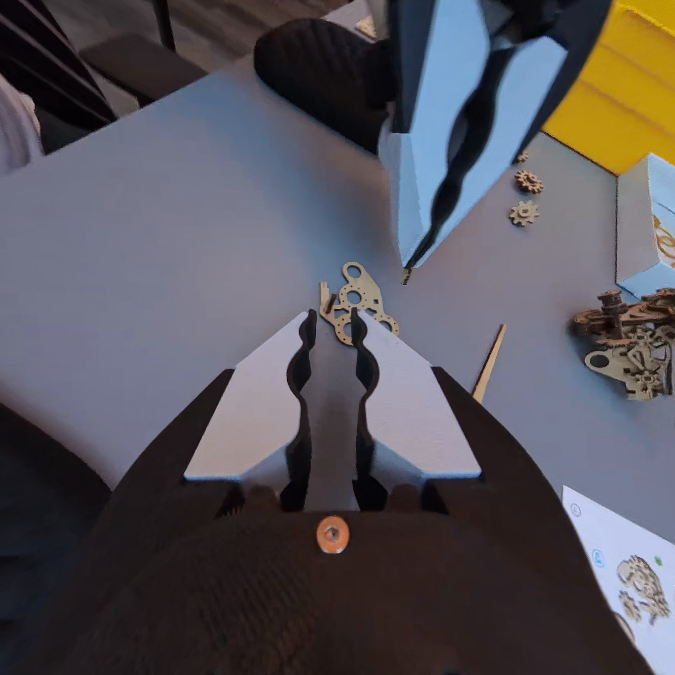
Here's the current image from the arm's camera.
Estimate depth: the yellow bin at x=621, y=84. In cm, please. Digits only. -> 28.2
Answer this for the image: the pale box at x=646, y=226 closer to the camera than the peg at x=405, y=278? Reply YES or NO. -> NO
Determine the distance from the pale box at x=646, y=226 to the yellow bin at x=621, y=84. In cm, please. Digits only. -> 15.3
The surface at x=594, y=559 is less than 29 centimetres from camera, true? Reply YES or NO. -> YES
